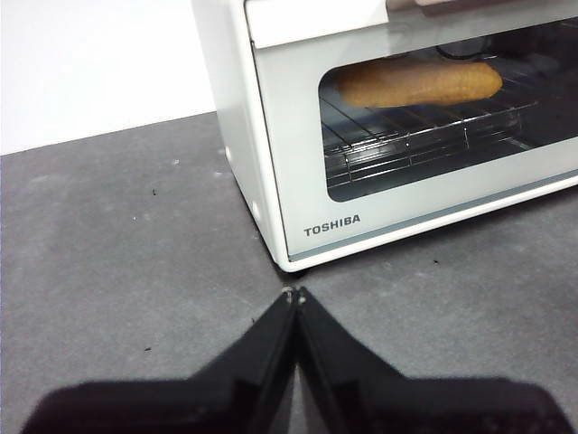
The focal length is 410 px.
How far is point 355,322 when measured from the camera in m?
0.276

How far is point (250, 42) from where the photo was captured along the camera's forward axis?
0.207m

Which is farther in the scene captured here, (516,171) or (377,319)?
(516,171)

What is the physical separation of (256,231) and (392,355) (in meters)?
0.178

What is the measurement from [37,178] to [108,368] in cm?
39.5

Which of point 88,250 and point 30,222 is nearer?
point 88,250

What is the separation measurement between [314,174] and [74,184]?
0.396 m

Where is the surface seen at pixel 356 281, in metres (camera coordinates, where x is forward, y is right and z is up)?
(0.309, 0.046, -0.048)

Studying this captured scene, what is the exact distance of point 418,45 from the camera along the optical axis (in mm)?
234

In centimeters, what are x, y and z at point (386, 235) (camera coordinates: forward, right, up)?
(29.9, 6.6, -1.3)

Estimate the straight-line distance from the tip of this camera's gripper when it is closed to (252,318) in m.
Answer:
0.176

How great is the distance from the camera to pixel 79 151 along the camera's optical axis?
0.628 meters

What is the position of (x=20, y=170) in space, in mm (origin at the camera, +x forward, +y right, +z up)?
(591, -395, 67)

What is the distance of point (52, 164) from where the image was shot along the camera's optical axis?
0.596m

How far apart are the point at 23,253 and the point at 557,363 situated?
0.446 m

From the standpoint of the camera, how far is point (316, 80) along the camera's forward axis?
225 millimetres

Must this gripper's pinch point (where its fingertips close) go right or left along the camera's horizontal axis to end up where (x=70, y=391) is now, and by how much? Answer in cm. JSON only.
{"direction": "left", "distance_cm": 3.2}

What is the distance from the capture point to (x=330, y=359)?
8.5cm

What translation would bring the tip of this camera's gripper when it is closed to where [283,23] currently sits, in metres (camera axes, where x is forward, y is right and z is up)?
(0.080, -0.007, 0.126)

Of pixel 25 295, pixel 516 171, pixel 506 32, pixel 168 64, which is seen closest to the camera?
pixel 506 32

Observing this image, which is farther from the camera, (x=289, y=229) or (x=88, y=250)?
(x=88, y=250)

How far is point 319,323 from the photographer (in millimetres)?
102

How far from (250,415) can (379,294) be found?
24.0 cm

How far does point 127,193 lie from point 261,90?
1.058 feet

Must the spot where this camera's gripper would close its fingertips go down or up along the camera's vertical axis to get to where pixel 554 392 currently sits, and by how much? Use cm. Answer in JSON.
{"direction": "down", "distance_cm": 6.3}

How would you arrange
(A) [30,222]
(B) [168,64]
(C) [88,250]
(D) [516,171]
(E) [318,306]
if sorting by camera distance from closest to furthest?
(E) [318,306], (D) [516,171], (C) [88,250], (A) [30,222], (B) [168,64]

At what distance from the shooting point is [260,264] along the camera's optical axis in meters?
0.341
